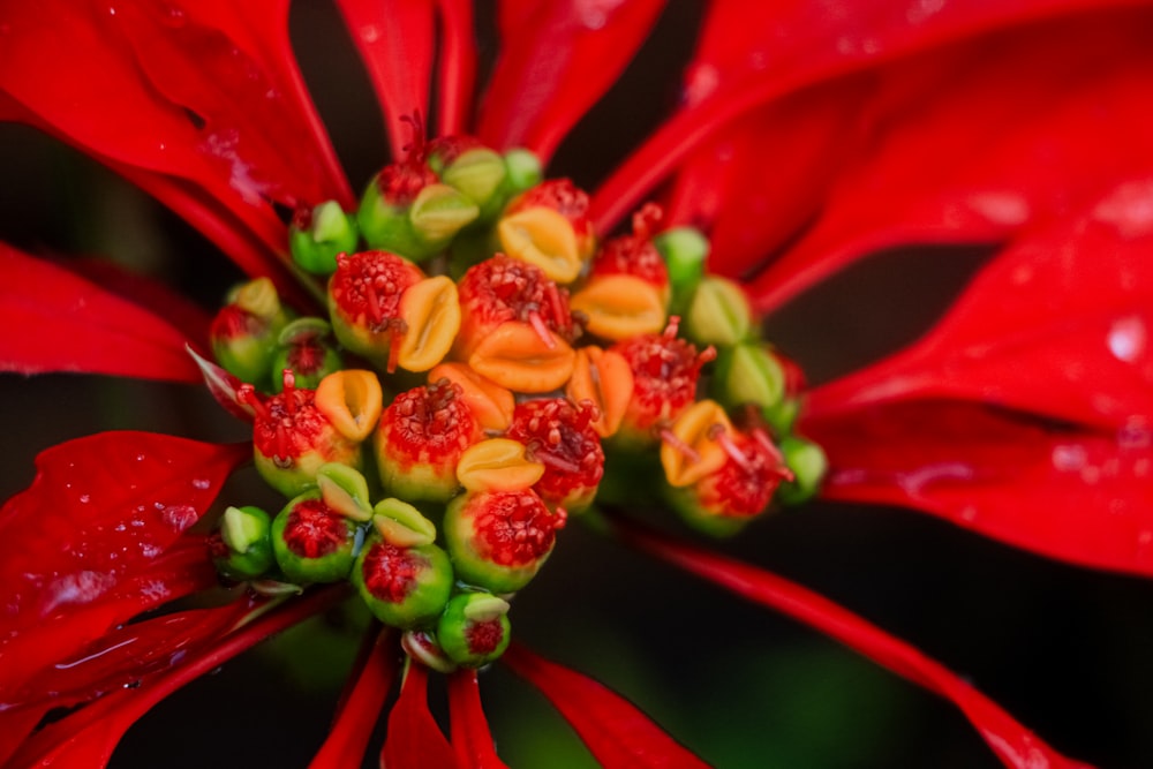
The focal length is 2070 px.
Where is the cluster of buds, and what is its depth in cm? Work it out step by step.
Location: (492, 396)
Endpoints: (253, 442), (774, 349)
Span in pixels = √((774 − 253)² + (442 − 349)²) = 529 px
True span ≈ 3.1 cm
Distance from the camera = focal length × true span ÷ span in pixels = 2070 × 3.1 ÷ 529 = 12.1 cm
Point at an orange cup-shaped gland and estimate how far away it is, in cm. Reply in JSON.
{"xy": [524, 359], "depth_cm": 12.1}
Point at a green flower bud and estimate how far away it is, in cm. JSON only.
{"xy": [499, 537], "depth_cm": 11.5}
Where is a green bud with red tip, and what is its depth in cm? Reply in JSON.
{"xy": [402, 567], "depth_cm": 11.3}
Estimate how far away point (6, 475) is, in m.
0.15
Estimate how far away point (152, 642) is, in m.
0.11
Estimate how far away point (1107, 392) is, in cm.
13.3
